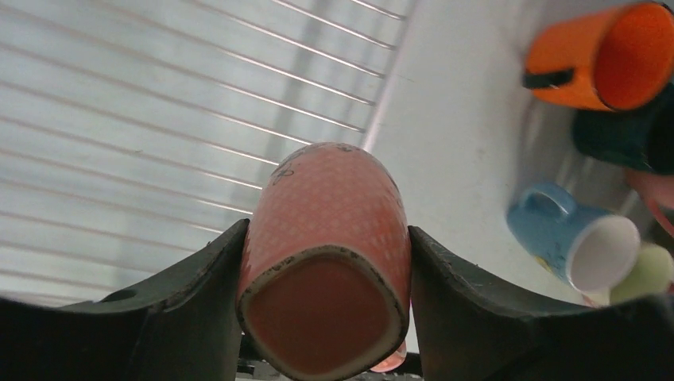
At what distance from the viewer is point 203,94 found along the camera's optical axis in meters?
0.297

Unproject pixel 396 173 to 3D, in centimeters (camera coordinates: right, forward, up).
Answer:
(6.1, 36.1, 1.9)

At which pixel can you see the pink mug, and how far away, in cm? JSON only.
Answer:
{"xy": [325, 230], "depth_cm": 9.2}

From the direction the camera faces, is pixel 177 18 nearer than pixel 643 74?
Yes

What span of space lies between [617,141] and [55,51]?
511mm

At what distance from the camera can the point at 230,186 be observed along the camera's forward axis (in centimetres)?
32.6

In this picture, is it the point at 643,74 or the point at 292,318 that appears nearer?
the point at 292,318

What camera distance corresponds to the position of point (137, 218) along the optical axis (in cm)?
31.5

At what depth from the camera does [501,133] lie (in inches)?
14.80

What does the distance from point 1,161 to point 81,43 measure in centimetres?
11.8

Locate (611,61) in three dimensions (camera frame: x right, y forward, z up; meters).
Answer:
(0.266, 0.329, 0.127)

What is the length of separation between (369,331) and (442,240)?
1.071 feet

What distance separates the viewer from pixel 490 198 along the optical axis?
0.399 m

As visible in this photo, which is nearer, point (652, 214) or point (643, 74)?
point (643, 74)

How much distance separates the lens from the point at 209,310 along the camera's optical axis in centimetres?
8.4

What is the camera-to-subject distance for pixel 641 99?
0.304 metres

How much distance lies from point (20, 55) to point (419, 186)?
1.193 ft

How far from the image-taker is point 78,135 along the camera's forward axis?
284 millimetres
